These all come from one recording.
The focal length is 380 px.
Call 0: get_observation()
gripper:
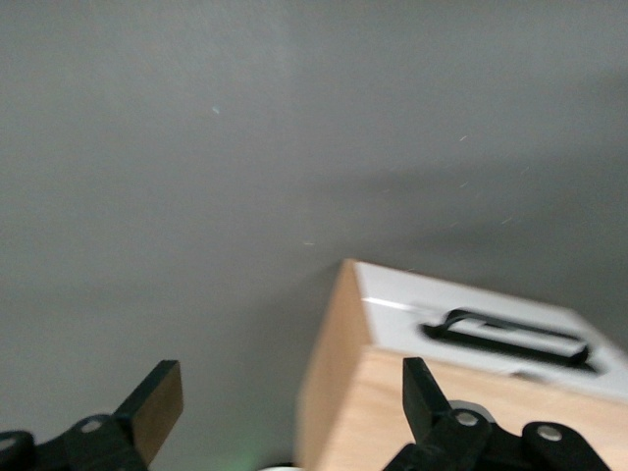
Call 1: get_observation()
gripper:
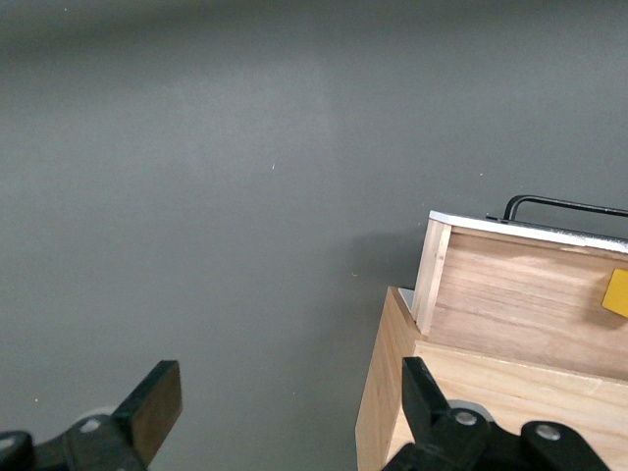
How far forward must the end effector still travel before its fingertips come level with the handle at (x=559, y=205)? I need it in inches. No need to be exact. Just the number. 10
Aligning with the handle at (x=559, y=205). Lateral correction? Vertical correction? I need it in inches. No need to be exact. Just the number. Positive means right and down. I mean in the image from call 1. (+11, -3)
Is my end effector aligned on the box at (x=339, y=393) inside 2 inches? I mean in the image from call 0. no
